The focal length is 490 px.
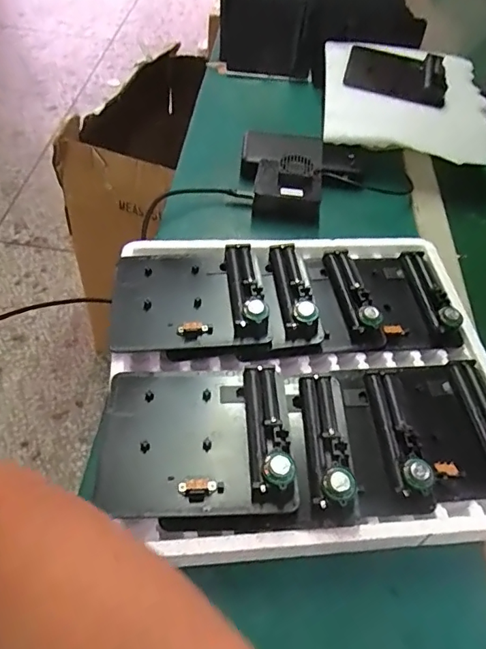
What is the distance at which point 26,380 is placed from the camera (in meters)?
1.208

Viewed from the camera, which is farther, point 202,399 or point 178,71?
point 178,71

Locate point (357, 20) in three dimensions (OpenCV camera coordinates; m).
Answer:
(0.175, -0.464, 0.723)

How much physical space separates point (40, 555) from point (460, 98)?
706 mm

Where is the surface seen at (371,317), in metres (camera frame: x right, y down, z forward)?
(0.112, -0.007, 0.427)

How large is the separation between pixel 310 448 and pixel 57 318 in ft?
3.697

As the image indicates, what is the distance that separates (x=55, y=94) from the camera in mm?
1952

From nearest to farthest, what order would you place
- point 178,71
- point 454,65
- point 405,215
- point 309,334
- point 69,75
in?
point 309,334 → point 405,215 → point 454,65 → point 178,71 → point 69,75

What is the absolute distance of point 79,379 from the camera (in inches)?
49.63

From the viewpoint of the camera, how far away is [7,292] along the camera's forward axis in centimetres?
137.7

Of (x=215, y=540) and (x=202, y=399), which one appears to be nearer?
(x=215, y=540)

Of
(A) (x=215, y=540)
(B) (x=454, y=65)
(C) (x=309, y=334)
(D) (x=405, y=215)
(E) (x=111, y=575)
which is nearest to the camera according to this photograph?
(E) (x=111, y=575)

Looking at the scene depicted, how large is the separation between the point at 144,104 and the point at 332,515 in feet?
3.711

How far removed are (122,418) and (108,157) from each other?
1.957 feet

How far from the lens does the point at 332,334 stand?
43.3 cm

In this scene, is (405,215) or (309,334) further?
(405,215)

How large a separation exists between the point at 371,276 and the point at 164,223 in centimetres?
23.8

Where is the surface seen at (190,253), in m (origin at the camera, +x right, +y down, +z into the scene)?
(-0.051, -0.070, 0.470)

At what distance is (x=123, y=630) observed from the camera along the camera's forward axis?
184mm

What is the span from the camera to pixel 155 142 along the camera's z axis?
134.1 cm

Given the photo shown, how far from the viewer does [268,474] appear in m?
0.320

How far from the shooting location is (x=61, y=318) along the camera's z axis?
132.7 centimetres

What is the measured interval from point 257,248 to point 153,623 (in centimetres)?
34.7
